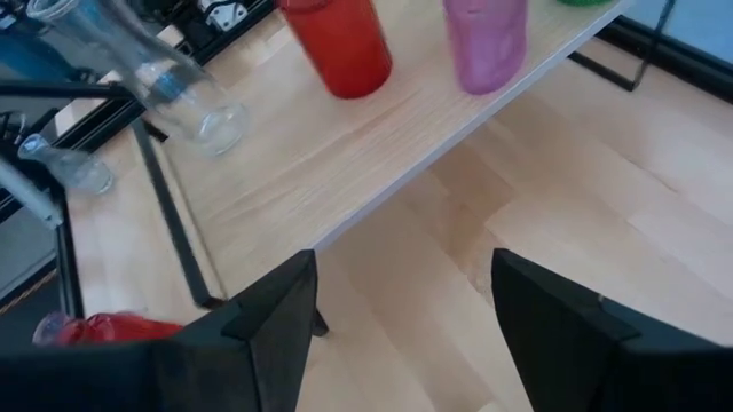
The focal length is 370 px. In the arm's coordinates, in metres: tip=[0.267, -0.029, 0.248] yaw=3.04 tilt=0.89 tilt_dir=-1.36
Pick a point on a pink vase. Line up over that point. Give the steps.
Pink vase: pixel (487, 22)
Going straight down, the gripper lands at: (481, 350)
Error right in the image ≈ 0.043 m
Error up in the image ≈ 0.154 m
Image right, in the arm's axes = (cos(yaw), sin(yaw)) = (cos(3.04), sin(3.04)) = (-0.995, 0.101)
Image up, in the arm's axes = (-sin(yaw), cos(yaw)) = (-0.101, -0.995)
Move = error right × image right + error up × image up = 0.043 × (-0.995, 0.101) + 0.154 × (-0.101, -0.995) = (-0.058, -0.149) m
New position = tip + move = (0.267, -0.029) + (-0.058, -0.149) = (0.209, -0.178) m
Length of the move = √((-0.058)² + (-0.149)²) = 0.160 m
Lined up before moving (within 0.02 m)? 0.160 ≥ 0.02, so no
